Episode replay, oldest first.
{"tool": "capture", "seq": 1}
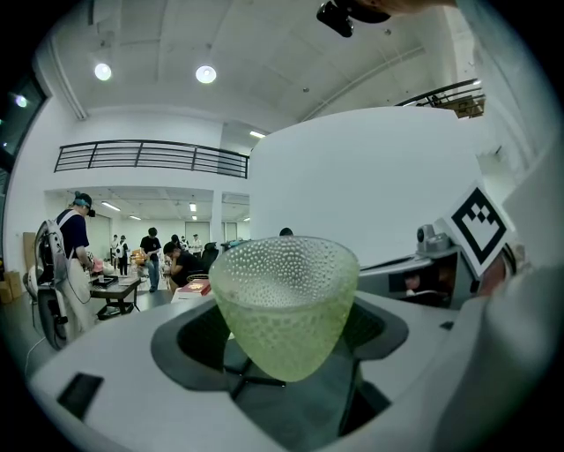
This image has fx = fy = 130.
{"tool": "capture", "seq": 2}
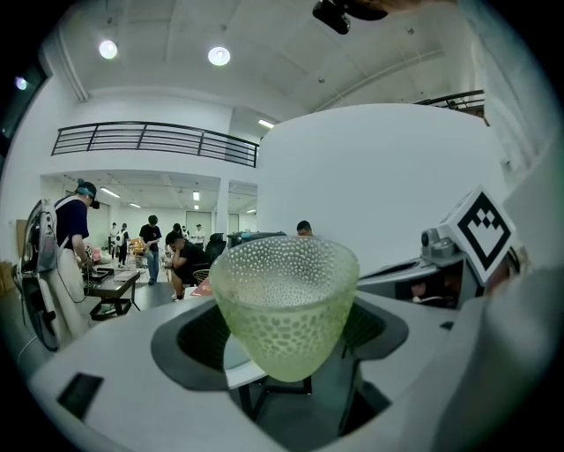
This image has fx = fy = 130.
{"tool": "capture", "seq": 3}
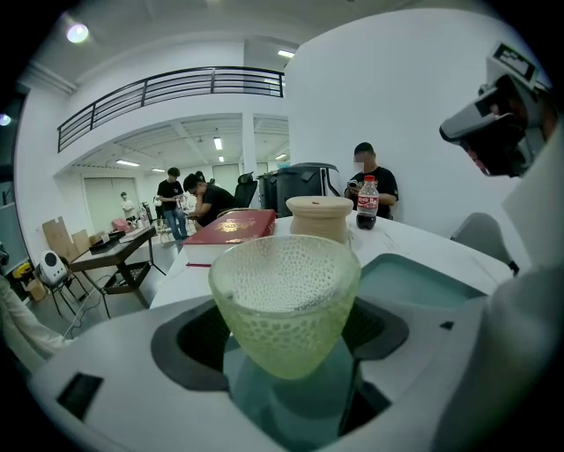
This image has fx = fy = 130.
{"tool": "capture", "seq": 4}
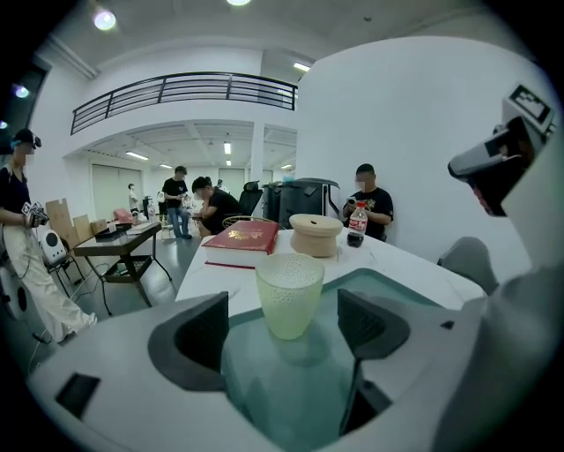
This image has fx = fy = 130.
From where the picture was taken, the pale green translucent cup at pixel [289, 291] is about 0.11 meters away.
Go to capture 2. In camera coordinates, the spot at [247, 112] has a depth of 3.57 meters.
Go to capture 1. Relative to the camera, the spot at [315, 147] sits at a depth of 1.67 meters.
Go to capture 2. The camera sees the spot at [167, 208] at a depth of 5.59 meters.
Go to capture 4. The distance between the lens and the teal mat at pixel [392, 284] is 0.23 meters.
